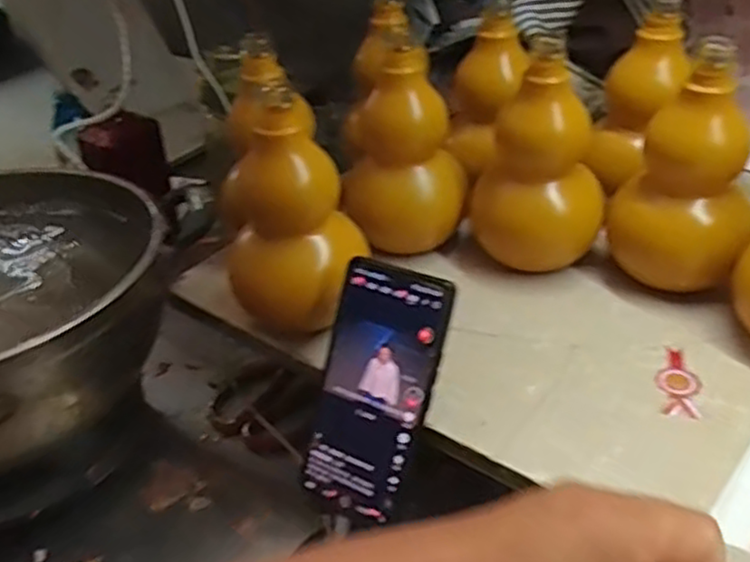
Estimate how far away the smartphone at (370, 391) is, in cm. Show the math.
Edges: (415, 271), (354, 526)
Real size parallel to the image plane ≈ 16.7 cm
Size in the image = √((415 − 354)² + (526 − 271)²) = 262 px
Focal length ≈ 720 px
Distance from the camera = focal length × real size / size in the image = 720 × 16.7 / 262 = 45.9 cm
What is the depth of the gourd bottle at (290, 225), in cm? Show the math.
Edges: (289, 89), (268, 326)
Real size parallel to the image plane ≈ 16.2 cm
Size in the image = √((289 − 268)² + (326 − 89)²) = 238 px
Distance from the camera = focal length × real size / size in the image = 720 × 16.2 / 238 = 49.0 cm
